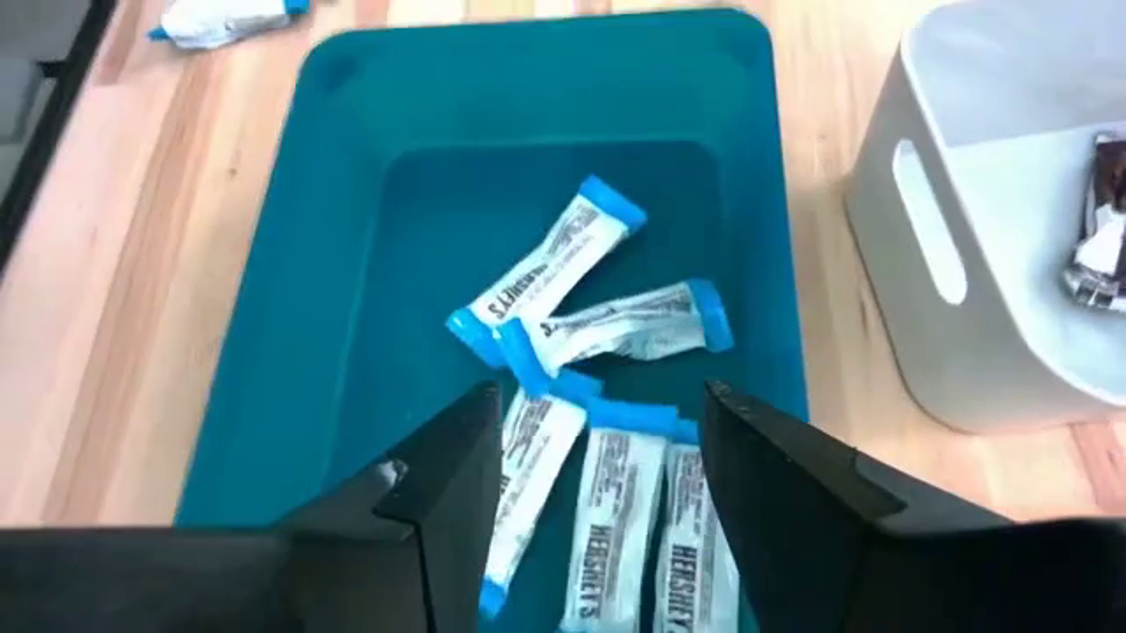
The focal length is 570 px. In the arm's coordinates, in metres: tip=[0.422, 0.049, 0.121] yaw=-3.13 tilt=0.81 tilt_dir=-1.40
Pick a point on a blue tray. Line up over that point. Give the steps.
Blue tray: at (454, 123)
Going straight down, the gripper lands at: (637, 489)
Gap right in the image: about -0.077 m
Gap up in the image: about 0.169 m
Image right, in the arm's axes = (cos(yaw), sin(yaw)) = (cos(-3.13), sin(-3.13)) = (-1.000, -0.012)
Image up, in the arm's axes = (-sin(yaw), cos(yaw)) = (0.012, -1.000)
Move = gap right * image right + gap up * image up = -0.077 * (-1.000, -0.012) + 0.169 * (0.012, -1.000) = (0.079, -0.168) m
New position = tip + move = (0.422, 0.049) + (0.079, -0.168) = (0.501, -0.119) m
Length of the move = sqrt(0.079^2 + (-0.168)^2) = 0.186 m
Already lined up (within 0.02 m)? 0.186 >= 0.02, so no
